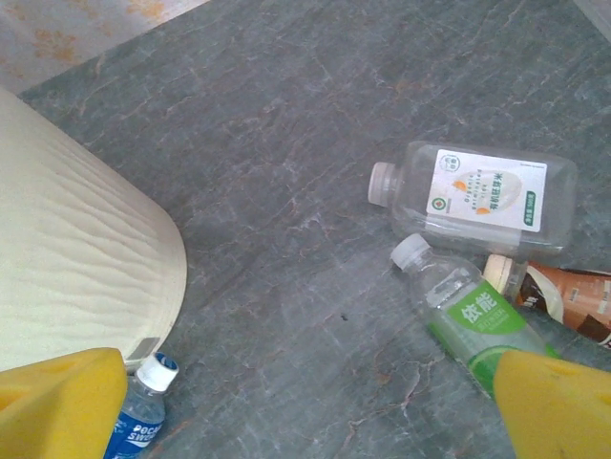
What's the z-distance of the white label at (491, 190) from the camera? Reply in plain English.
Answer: That's 306 millimeters.
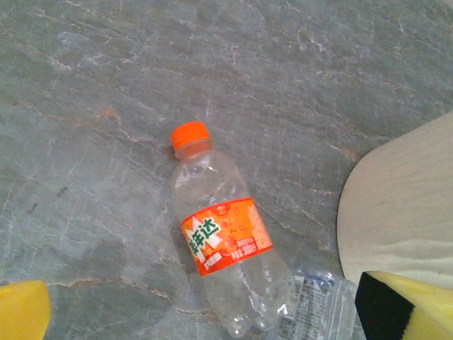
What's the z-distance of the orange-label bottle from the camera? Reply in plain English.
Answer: That's 209 millimeters.
